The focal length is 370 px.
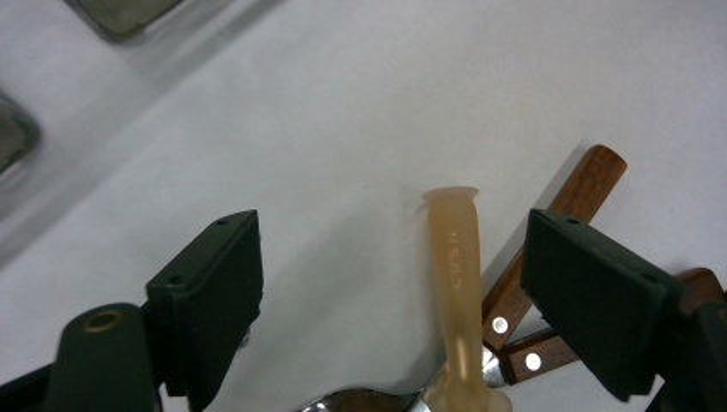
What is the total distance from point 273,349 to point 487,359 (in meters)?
0.079

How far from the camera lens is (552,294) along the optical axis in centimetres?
8.8

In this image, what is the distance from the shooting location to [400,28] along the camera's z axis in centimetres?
16.2

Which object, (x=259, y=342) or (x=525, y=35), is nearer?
(x=259, y=342)

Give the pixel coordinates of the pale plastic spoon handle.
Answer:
(460, 284)

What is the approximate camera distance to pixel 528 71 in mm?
167

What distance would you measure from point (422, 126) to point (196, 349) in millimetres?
122

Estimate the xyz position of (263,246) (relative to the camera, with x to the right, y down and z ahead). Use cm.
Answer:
(-3.8, 1.5, 14.1)

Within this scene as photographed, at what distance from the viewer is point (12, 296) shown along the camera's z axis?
12.8cm

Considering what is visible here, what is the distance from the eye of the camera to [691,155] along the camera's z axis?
17.0 centimetres

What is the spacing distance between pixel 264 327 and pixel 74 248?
0.242 ft

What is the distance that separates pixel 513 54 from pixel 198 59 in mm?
136

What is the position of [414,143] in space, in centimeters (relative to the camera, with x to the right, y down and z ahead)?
(2.1, -2.6, 15.5)

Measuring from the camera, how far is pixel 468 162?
0.156 m

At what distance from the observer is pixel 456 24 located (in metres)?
0.166

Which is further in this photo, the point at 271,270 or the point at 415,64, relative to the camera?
the point at 415,64

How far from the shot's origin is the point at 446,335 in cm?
12.9
